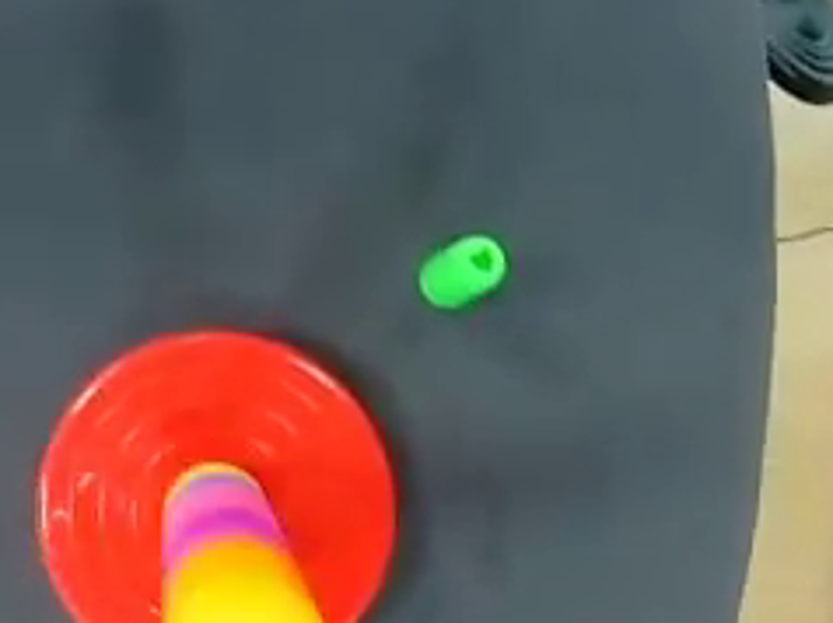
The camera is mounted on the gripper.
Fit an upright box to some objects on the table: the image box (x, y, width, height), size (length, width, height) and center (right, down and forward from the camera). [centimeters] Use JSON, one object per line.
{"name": "green cylinder", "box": [416, 234, 92, 78], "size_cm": [2.7, 2.7, 5.1], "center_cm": [2.1, -1.7, 36.1]}

